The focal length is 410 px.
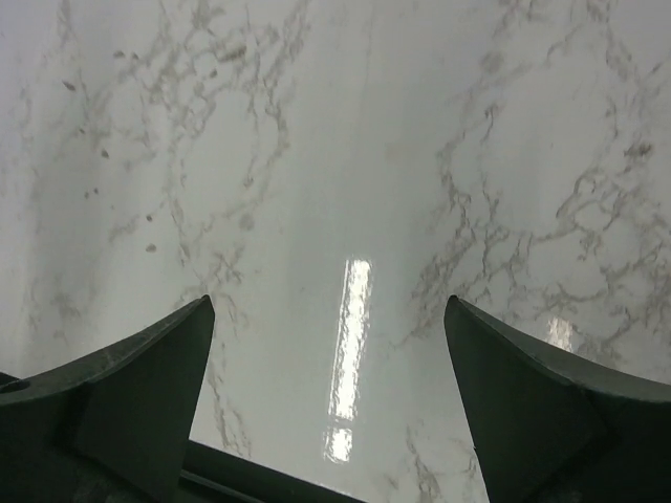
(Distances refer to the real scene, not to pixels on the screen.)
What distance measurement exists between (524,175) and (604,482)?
0.201 metres

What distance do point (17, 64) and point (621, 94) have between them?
536 millimetres

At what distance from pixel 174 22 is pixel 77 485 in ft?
1.229

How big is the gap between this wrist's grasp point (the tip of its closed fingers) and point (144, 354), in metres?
0.068

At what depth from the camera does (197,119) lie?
32.9 centimetres

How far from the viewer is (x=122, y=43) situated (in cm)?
36.7

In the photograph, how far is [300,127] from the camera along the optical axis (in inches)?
11.56

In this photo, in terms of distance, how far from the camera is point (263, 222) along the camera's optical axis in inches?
11.75

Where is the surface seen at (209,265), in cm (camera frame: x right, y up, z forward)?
(-9.5, -1.0, 31.3)

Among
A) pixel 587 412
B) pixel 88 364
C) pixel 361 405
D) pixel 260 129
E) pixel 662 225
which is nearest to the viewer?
pixel 587 412

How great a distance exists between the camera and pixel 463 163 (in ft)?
0.821

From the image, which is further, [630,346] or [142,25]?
[142,25]

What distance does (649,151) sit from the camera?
0.216 m

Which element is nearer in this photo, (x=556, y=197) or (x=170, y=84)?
(x=556, y=197)

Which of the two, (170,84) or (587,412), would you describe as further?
(170,84)

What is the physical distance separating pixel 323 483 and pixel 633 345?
201 mm

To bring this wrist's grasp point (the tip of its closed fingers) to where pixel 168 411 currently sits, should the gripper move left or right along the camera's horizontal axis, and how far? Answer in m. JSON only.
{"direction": "left", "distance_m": 0.043}

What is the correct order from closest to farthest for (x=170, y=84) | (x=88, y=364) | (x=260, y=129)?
(x=88, y=364) → (x=260, y=129) → (x=170, y=84)

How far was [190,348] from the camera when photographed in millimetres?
125

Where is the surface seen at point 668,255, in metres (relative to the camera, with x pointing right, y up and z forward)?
(0.173, -0.001, 0.209)

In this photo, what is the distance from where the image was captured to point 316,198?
28.5 centimetres

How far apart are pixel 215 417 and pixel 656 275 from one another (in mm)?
292

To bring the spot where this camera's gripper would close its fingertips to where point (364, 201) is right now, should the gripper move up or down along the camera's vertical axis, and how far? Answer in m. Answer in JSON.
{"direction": "up", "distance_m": 0.054}

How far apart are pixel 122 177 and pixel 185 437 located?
0.974 feet

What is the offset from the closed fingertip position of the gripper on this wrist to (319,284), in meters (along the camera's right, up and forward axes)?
(-0.008, -0.001, 0.130)

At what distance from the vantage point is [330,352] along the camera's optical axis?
0.272 metres

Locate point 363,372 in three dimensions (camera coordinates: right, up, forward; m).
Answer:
(0.019, -0.077, 0.263)
